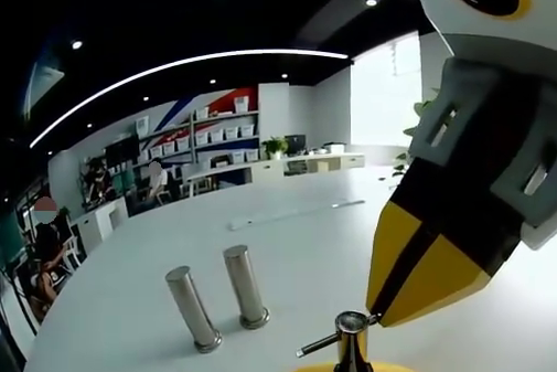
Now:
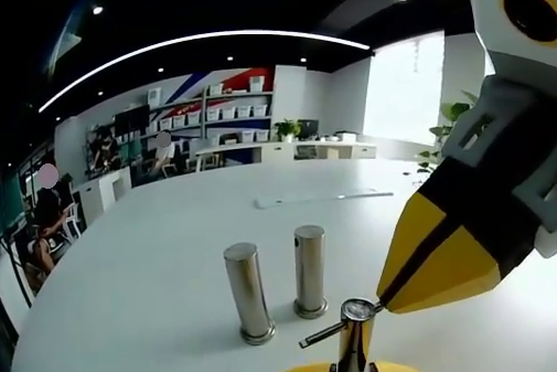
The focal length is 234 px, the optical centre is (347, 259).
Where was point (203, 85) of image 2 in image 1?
[189, 110]
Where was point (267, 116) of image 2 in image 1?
[255, 135]
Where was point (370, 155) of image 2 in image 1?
[358, 164]
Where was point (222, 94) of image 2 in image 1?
[208, 117]
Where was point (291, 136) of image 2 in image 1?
[280, 153]
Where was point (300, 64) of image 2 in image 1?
[282, 80]
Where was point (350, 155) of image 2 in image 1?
[339, 166]
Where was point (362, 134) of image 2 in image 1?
[350, 143]
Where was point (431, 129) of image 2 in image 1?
[405, 131]
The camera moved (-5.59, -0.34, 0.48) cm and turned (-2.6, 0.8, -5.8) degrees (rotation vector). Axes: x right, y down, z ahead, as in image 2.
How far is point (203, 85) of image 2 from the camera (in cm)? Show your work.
Same point in image 1: (189, 110)
Lens distortion: too large to triangulate
Estimated depth ≈ 321.3 cm
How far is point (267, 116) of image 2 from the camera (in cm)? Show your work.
Same point in image 1: (255, 135)
Lens distortion: too large to triangulate
Estimated depth ≈ 411.1 cm
